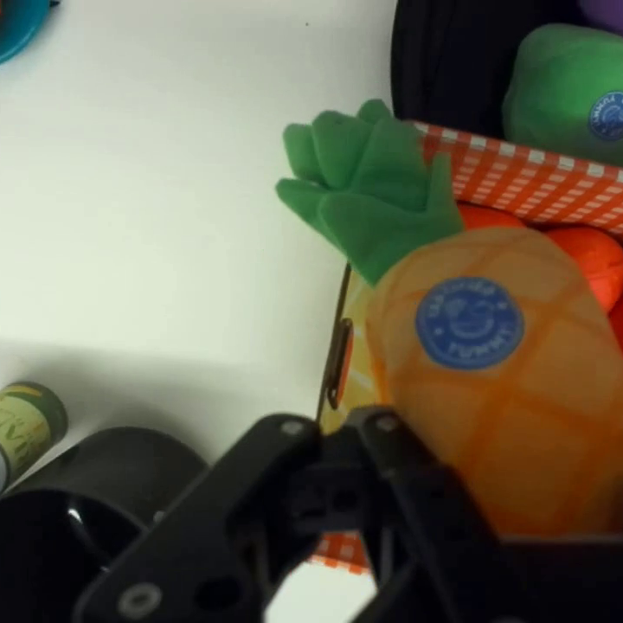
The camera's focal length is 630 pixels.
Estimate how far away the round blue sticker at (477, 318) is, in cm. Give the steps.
Actual size: about 2.1 cm
Opposite edges: (423, 345), (512, 301)
Apparent size = sqrt((512 - 423)^2 + (345 - 301)^2) = 99 px
Depth = focal length * actual size / apparent size = 630 * 2.1 / 99 = 13.4 cm
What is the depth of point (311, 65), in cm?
31.6
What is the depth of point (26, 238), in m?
0.341
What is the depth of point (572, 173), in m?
0.223
